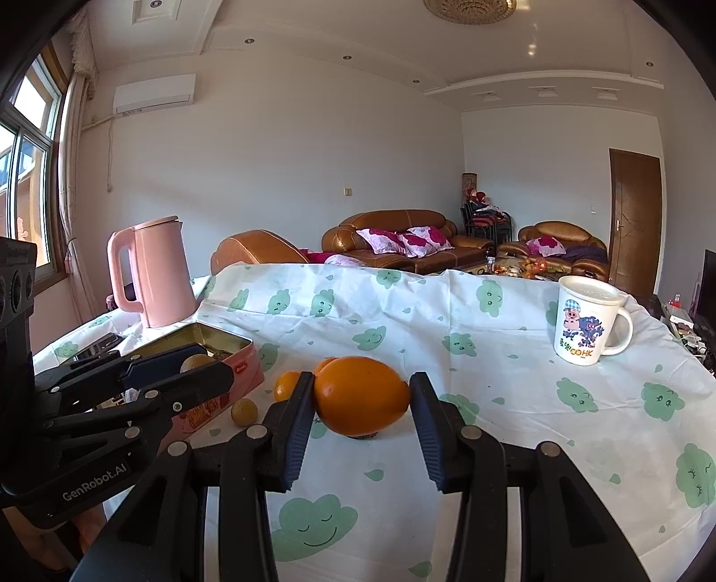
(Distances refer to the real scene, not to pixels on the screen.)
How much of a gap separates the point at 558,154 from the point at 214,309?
15.126 feet

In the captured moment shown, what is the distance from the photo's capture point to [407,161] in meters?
3.379

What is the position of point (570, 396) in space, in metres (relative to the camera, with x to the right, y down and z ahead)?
(0.225, 0.095, 0.220)

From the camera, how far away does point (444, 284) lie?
0.434m

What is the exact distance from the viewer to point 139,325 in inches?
17.90

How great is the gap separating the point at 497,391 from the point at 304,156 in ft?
9.631

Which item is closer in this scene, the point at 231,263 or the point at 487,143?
the point at 231,263

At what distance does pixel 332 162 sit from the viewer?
108.39 inches

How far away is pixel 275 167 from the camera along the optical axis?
2392mm

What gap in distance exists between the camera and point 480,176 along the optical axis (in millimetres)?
4010

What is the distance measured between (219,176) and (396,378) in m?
2.677

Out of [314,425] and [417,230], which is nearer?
[314,425]

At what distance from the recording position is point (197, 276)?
2.194 m

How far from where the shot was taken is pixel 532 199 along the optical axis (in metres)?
3.420

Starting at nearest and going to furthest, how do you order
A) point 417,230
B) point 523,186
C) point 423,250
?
point 423,250, point 417,230, point 523,186

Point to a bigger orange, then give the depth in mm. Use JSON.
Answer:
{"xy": [361, 394], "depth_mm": 100}

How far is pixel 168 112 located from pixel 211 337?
8.755 ft

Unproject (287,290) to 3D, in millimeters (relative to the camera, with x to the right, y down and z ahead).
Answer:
(-144, -35, 522)
